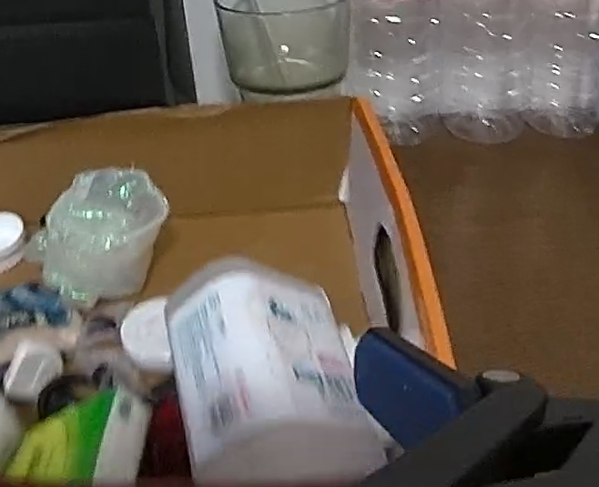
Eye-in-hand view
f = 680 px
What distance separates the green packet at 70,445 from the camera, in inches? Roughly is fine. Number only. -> 8
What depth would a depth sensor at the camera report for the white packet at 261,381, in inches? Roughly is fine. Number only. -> 8
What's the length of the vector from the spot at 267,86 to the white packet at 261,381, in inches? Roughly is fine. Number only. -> 9
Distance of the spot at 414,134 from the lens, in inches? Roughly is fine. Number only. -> 18
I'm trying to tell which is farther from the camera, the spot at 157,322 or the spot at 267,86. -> spot at 267,86
